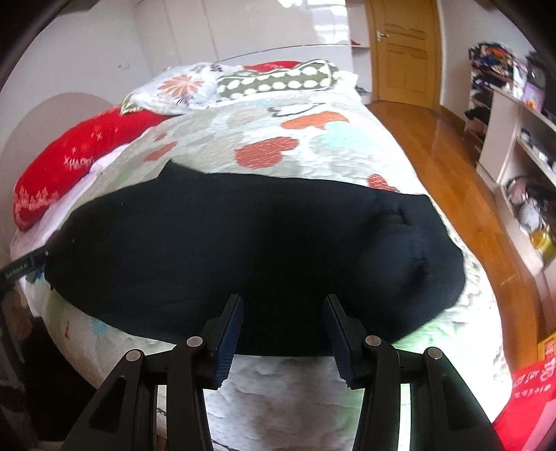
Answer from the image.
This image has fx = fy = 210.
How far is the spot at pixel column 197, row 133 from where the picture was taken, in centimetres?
43 centimetres
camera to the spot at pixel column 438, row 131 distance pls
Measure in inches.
56 inches
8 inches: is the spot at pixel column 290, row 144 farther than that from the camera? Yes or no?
Yes
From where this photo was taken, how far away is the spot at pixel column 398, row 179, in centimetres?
22 centimetres
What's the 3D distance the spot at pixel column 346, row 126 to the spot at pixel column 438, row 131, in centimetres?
202 centimetres
